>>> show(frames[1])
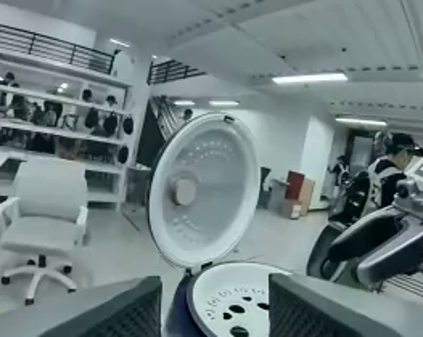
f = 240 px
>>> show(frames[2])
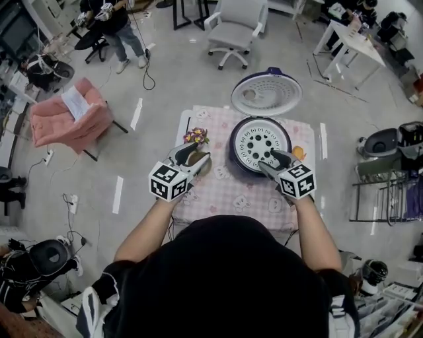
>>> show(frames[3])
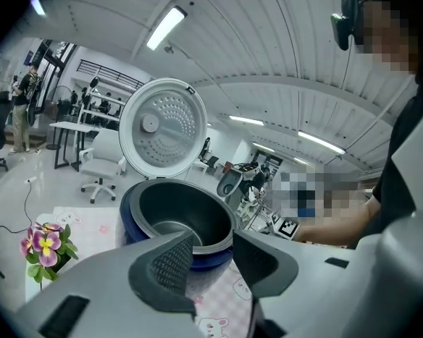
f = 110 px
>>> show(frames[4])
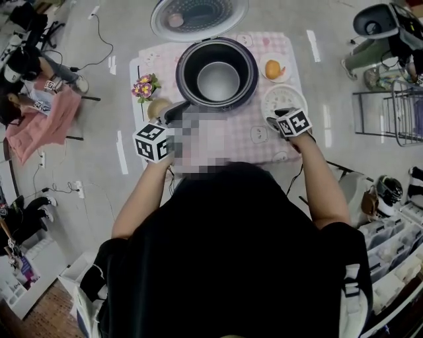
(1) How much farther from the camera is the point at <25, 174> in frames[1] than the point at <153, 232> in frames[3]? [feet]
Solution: 4.7 feet
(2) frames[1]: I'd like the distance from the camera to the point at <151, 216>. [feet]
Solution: 1.1 feet
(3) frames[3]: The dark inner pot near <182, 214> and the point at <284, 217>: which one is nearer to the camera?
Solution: the point at <284, 217>
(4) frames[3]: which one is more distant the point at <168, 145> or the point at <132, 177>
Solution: the point at <132, 177>
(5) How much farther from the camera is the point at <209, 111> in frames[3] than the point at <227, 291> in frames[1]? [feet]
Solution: 14.3 feet
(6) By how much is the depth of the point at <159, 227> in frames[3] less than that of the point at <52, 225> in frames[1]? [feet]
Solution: 4.1 feet
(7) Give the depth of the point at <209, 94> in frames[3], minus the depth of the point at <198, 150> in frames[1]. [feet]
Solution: 9.4 feet
